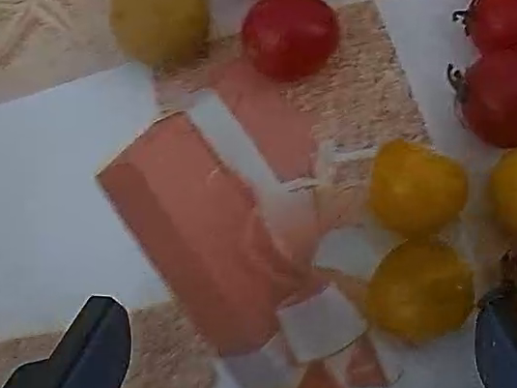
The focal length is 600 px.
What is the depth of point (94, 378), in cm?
9.1
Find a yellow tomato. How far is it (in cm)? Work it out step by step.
Location: (419, 291)
Edge pixels: (391, 335), (454, 247)
Span in the image = √((454 - 391)² + (335 - 247)²) = 108 px
Actual span ≈ 2.2 cm
Distance = focal length × actual span / span in the image = 600 × 2.2 / 108 = 12.2 cm
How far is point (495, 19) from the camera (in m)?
0.14
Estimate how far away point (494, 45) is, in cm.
14.0
